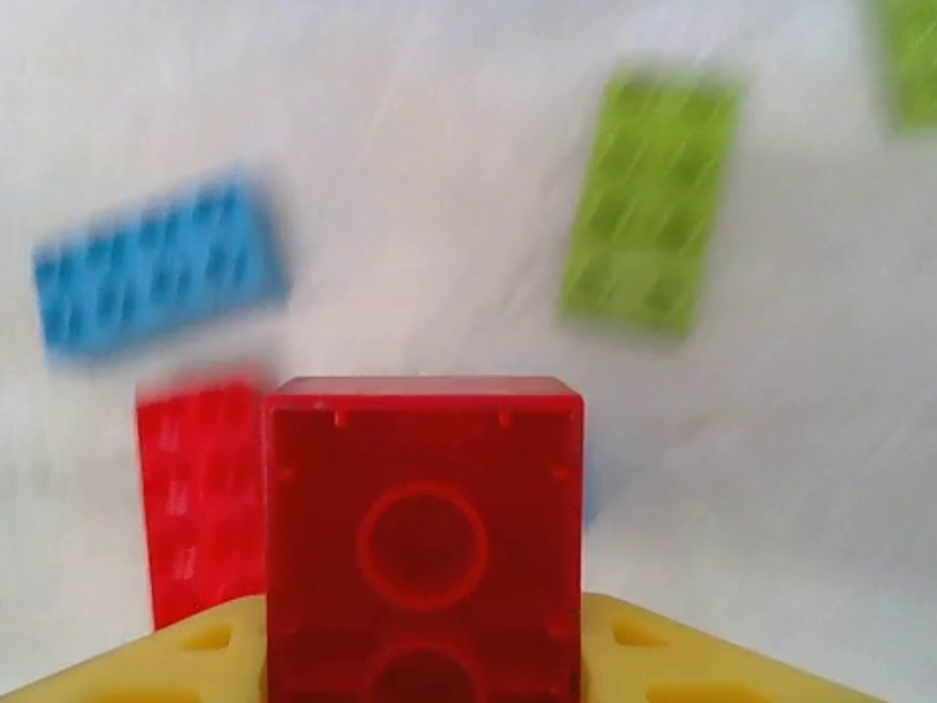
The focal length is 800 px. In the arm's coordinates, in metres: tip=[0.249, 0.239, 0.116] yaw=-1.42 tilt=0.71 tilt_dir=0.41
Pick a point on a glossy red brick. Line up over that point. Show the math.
Glossy red brick: pixel (423, 521)
Going straight down, the gripper lands at: (422, 641)
Gap right in the picture ≈ 0.005 m
Gap up in the picture ≈ 0.013 m
Picture right, in the arm's axes = (cos(yaw), sin(yaw)) = (cos(-1.42), sin(-1.42)) = (0.150, -0.989)
Picture up, in the arm's axes = (-sin(yaw), cos(yaw)) = (0.989, 0.150)
Move = gap right × picture right + gap up × picture up = 0.005 × (0.150, -0.989) + 0.013 × (0.989, 0.150) = (0.014, -0.003) m
New position = tip + move = (0.249, 0.239) + (0.014, -0.003) = (0.263, 0.236) m
Length of the move = √(0.014² + (-0.003)²) = 0.014 m
Lined up to begin with (within 0.02 m)? 0.014 < 0.02, so yes
